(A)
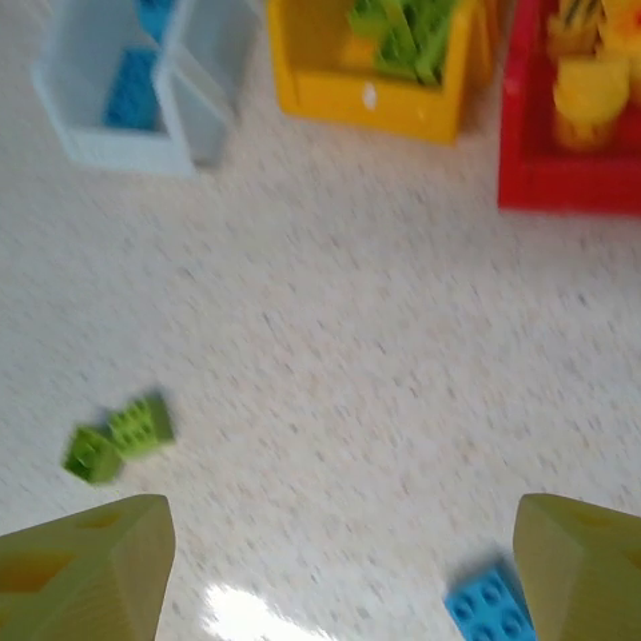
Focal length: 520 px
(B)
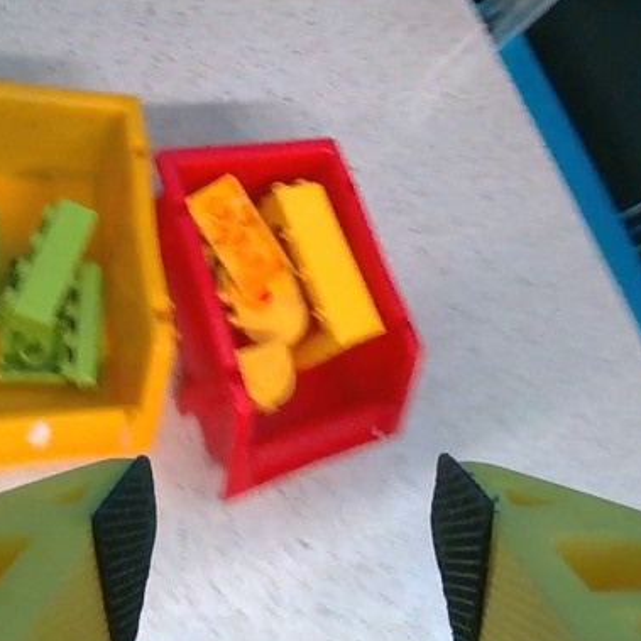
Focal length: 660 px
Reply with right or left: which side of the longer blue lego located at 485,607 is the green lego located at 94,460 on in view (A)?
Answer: Left
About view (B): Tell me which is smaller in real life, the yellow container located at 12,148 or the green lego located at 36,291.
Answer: The green lego
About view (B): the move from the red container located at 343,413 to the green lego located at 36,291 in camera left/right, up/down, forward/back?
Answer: Left: 149 millimetres, up: 73 millimetres and back: 67 millimetres
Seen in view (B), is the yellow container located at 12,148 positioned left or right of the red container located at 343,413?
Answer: Left
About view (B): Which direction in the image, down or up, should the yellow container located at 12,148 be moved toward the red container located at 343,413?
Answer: Down
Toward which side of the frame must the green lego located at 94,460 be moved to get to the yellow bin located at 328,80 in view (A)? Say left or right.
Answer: Right
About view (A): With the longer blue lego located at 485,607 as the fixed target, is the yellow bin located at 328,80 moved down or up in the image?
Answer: Down
